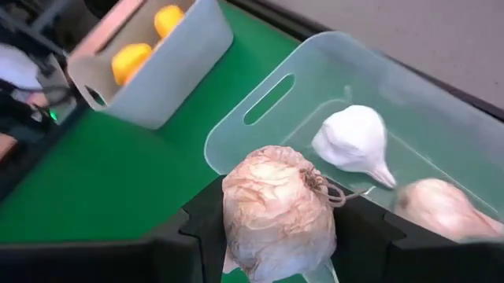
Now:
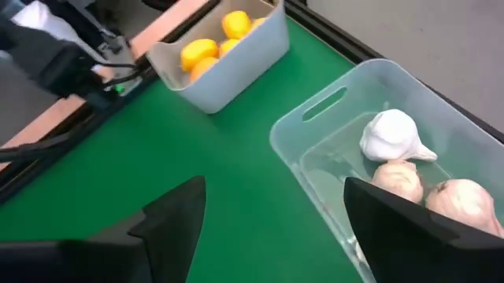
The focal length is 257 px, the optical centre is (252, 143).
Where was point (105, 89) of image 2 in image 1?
[36, 118]
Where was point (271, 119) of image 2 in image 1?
hidden
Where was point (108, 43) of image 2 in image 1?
[40, 67]
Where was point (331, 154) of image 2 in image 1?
hidden
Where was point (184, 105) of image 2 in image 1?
[126, 124]
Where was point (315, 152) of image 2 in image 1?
hidden
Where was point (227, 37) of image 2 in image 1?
[161, 37]
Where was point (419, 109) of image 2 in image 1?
[385, 88]
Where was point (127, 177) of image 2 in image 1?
[69, 218]
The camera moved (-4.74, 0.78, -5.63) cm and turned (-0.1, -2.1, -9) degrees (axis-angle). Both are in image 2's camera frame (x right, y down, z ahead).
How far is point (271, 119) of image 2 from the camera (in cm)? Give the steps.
Match in image 1: hidden, so can't triangulate
Estimated depth ≈ 35.7 cm
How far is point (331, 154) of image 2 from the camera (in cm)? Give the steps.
Match in image 1: hidden, so can't triangulate
Estimated depth ≈ 30.5 cm
